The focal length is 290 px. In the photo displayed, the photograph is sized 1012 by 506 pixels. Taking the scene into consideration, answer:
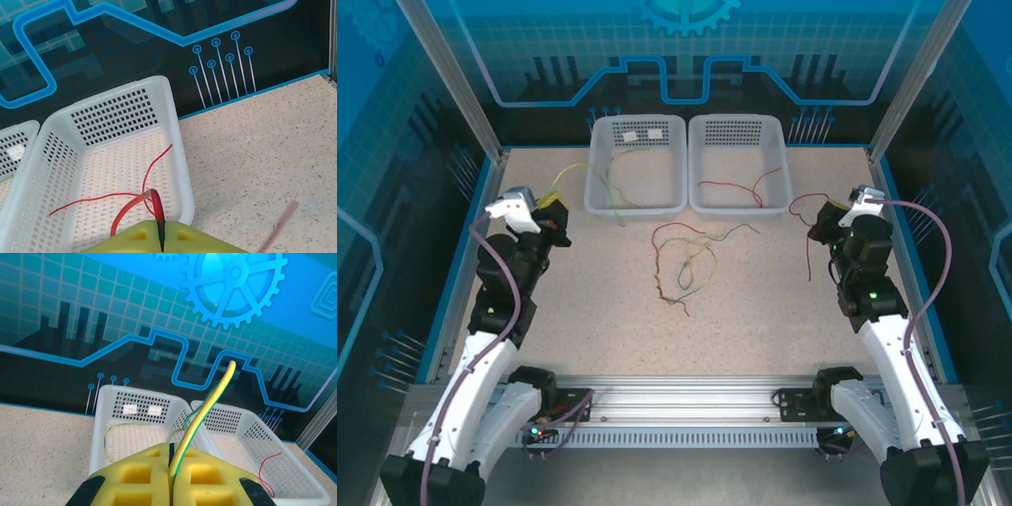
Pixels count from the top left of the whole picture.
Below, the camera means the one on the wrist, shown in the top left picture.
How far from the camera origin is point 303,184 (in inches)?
15.89

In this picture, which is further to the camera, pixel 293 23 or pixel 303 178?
pixel 293 23

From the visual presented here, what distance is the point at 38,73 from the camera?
537 millimetres

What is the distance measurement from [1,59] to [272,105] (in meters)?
0.508

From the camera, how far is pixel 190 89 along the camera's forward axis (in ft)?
1.946

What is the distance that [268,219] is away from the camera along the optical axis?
15.08 inches

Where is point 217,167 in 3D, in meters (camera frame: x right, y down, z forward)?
(0.081, 0.068, 0.476)

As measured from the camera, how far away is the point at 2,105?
1.865ft

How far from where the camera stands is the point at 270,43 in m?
0.549

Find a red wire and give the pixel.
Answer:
(151, 195)

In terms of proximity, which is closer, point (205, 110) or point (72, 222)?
point (72, 222)

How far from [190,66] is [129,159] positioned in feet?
0.709

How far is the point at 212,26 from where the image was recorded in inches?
20.36

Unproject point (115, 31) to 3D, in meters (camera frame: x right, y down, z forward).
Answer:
(-0.094, -0.167, 0.506)

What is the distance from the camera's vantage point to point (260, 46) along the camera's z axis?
1.804 ft

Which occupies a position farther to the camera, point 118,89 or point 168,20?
point 118,89

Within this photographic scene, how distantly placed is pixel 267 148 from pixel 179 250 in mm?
431

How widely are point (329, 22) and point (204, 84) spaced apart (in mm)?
252
